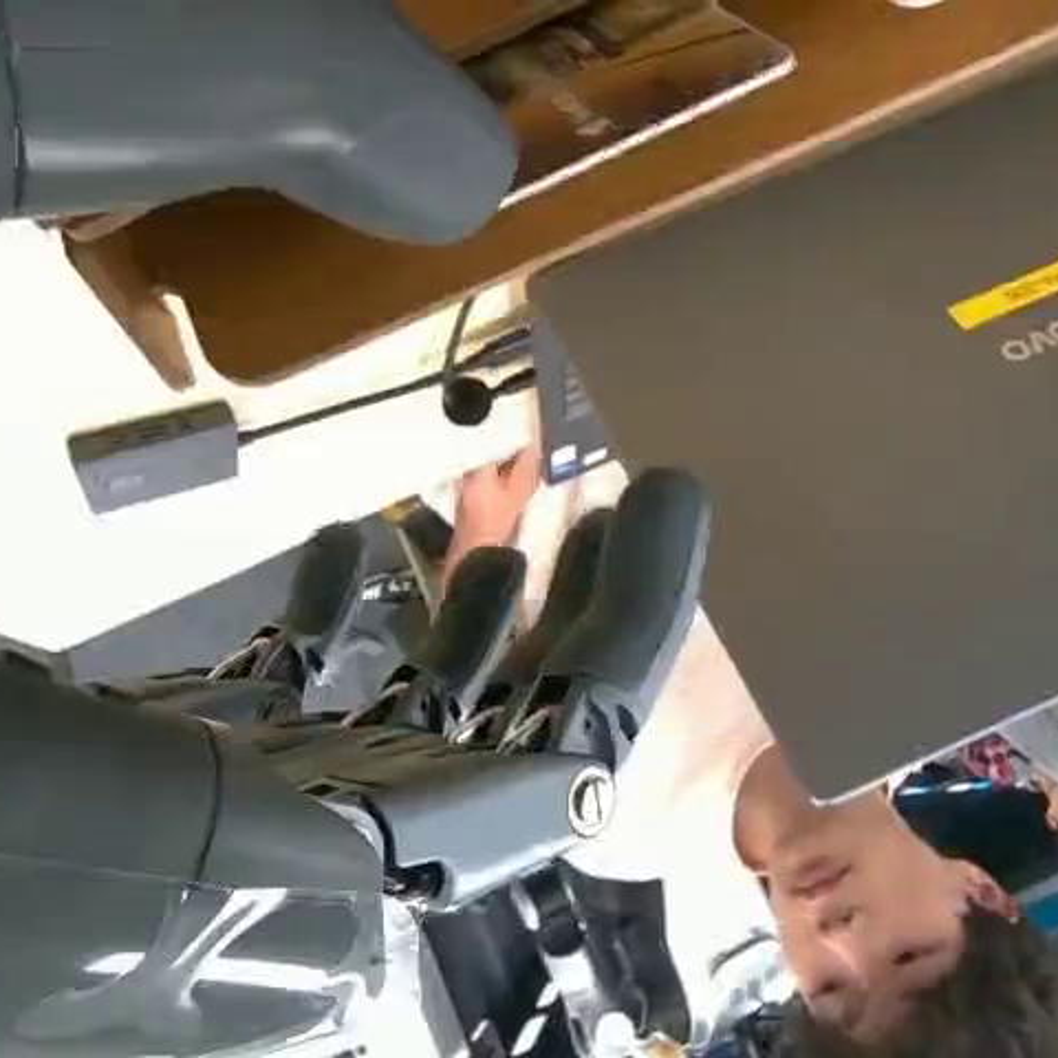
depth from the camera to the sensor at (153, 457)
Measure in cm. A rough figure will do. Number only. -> 42
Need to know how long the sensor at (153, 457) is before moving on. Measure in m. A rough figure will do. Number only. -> 0.07
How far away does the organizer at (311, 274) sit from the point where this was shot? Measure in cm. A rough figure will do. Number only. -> 17
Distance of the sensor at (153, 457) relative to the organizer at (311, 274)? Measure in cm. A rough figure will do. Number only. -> 28
